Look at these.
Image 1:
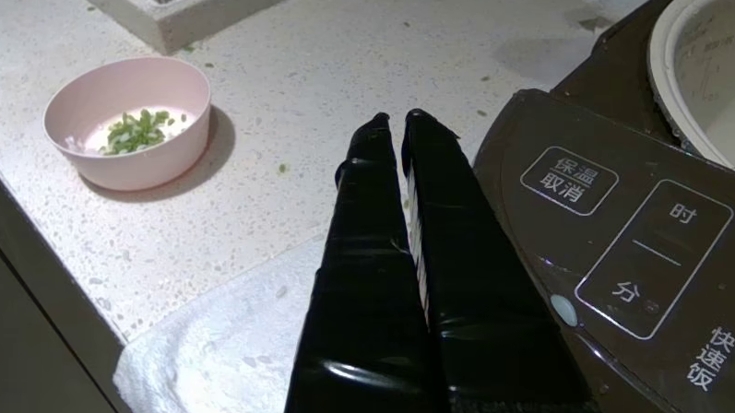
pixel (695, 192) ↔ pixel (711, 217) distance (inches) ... 0.3
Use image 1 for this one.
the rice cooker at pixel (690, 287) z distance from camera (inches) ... 5.6
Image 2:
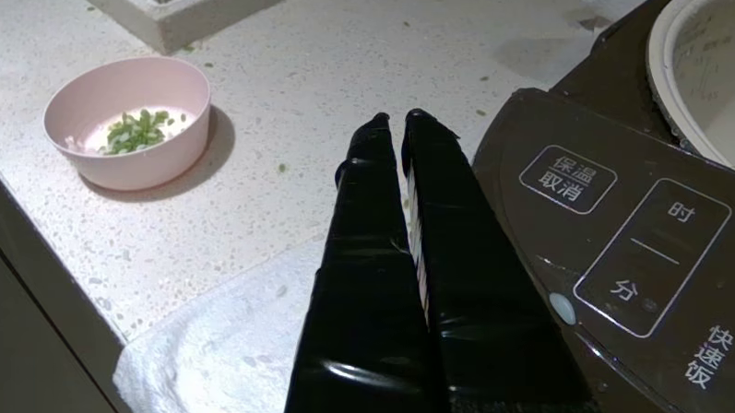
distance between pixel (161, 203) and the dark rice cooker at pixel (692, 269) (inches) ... 14.2
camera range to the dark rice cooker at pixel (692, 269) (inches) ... 5.7
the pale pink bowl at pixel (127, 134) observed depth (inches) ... 18.1
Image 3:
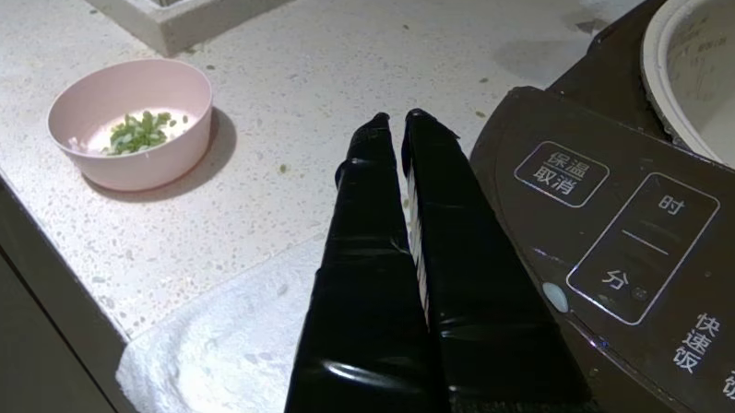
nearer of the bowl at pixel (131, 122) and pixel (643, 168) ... pixel (643, 168)
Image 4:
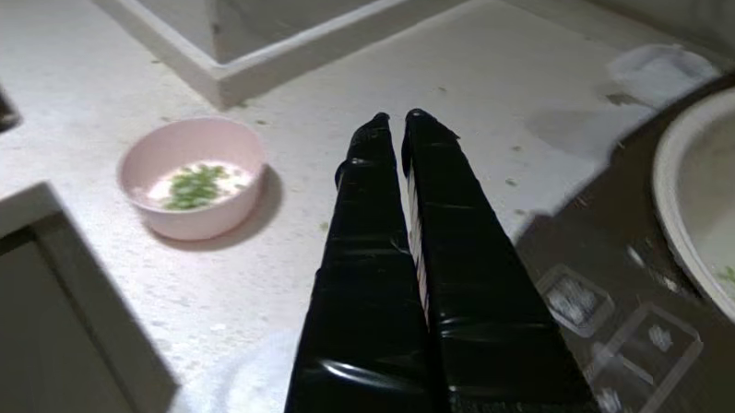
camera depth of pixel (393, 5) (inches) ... 27.2
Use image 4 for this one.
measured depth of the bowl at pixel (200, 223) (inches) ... 18.2
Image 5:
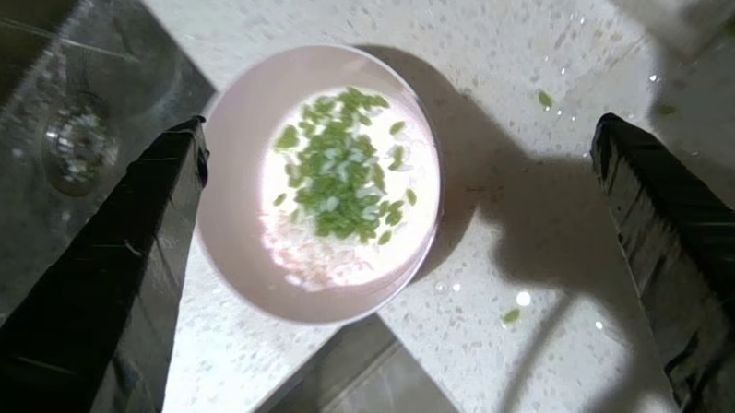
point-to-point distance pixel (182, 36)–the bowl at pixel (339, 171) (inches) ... 4.9
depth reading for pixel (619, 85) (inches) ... 9.7
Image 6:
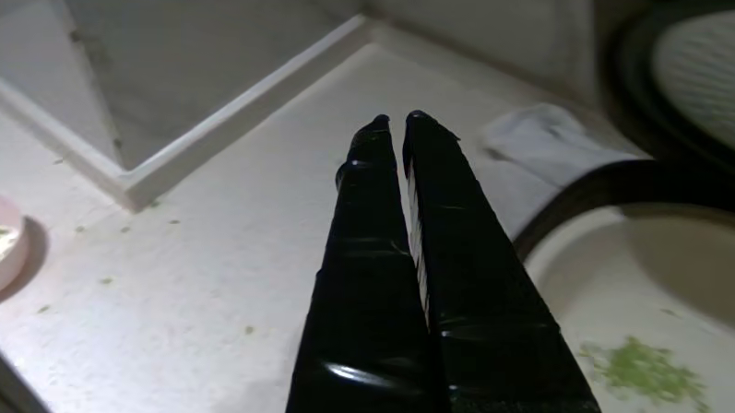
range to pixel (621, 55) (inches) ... 12.3
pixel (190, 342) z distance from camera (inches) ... 21.3
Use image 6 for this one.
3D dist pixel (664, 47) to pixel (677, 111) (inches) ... 3.3
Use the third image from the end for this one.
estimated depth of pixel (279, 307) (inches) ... 17.3
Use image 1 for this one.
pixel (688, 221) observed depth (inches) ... 6.0
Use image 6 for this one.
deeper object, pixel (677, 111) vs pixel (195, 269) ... pixel (195, 269)
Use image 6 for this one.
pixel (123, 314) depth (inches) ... 21.9
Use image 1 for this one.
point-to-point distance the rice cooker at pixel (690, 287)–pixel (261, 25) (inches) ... 20.3
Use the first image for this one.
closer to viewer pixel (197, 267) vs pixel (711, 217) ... pixel (711, 217)
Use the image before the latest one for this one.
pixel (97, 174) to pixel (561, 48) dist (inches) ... 20.7
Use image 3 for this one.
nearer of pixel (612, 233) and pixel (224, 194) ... pixel (612, 233)
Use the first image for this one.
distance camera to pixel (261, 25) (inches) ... 22.8
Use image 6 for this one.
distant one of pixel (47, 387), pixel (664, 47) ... pixel (47, 387)
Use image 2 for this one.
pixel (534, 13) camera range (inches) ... 23.1
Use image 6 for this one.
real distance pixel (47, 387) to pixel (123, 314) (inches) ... 3.3
